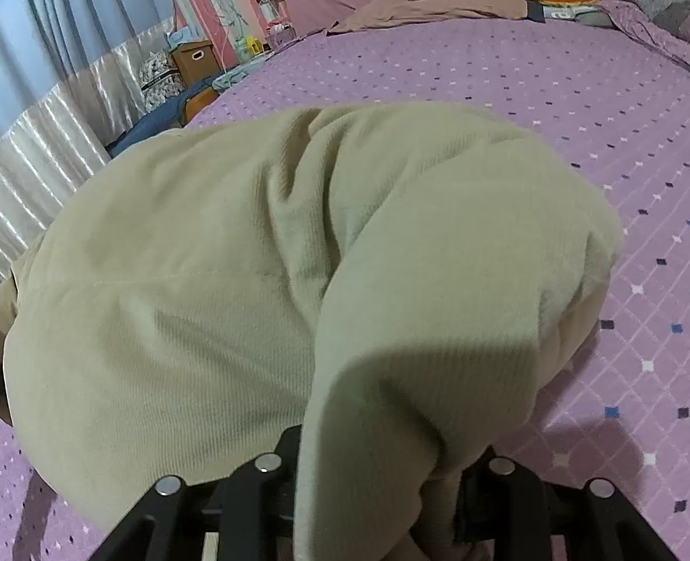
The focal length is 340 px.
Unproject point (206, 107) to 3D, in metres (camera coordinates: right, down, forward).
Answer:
(-0.405, -0.496, 0.834)

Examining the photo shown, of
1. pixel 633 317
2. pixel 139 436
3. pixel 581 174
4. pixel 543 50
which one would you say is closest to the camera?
pixel 139 436

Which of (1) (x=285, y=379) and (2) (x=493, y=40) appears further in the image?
(2) (x=493, y=40)

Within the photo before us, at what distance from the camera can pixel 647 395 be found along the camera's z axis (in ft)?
0.389

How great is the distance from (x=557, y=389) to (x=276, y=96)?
2.281 ft

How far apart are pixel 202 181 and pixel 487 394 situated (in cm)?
14.9

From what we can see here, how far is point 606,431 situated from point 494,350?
0.130 meters

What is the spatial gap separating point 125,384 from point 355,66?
2.283 feet

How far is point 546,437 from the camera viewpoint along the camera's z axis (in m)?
0.132

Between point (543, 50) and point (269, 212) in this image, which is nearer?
point (269, 212)

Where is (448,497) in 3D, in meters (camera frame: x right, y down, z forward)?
(0.022, 0.049, 0.063)

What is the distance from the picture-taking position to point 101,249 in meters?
0.143

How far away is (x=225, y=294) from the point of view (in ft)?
0.401

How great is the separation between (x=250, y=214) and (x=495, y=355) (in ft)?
0.341

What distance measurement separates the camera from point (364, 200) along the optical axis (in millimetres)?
122

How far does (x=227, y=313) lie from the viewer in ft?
0.392

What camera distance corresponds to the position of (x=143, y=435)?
0.105 metres

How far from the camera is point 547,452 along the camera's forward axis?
0.127 metres

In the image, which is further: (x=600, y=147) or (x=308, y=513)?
(x=600, y=147)

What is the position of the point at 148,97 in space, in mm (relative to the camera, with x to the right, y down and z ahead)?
(-1146, -1060, 1514)

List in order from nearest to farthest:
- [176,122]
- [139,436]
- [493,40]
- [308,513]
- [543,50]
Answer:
[308,513], [139,436], [543,50], [493,40], [176,122]

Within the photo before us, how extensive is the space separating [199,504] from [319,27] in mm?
1767

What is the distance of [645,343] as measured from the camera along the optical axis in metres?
0.135
